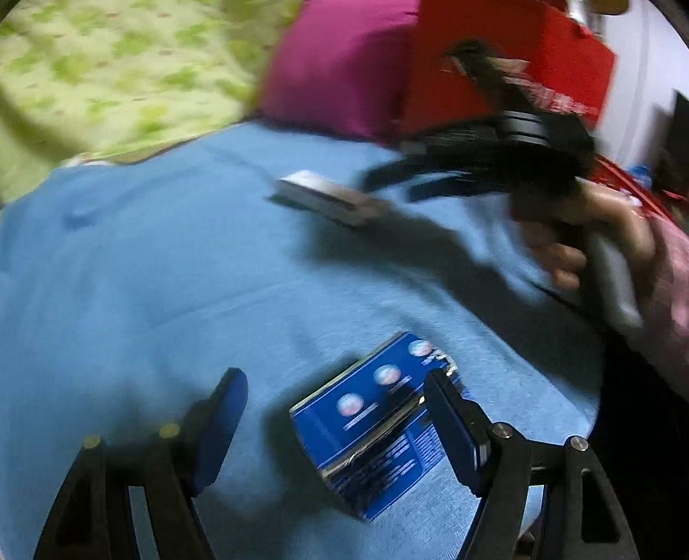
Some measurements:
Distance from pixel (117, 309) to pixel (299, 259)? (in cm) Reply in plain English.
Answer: 18.2 cm or so.
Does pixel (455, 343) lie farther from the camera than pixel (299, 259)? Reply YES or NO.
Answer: NO
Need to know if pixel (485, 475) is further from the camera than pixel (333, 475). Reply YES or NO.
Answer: NO
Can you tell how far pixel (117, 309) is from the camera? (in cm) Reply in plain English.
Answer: 20.9 cm or so.
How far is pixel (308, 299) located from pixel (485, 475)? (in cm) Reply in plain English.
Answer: Roughly 17.5 cm in a straight line.
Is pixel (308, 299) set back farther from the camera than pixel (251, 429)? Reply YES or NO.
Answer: YES
